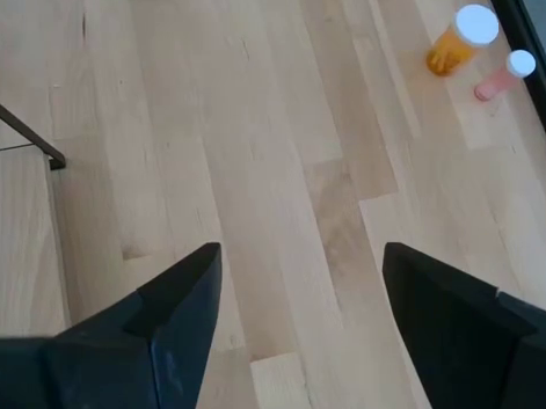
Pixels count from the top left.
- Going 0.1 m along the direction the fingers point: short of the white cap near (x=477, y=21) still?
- Yes.
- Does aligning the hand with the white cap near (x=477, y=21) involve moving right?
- Yes.
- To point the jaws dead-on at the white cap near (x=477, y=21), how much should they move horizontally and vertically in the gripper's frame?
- Right: 0.198 m; up: 0.094 m.
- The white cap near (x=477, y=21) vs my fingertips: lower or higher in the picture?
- Higher.
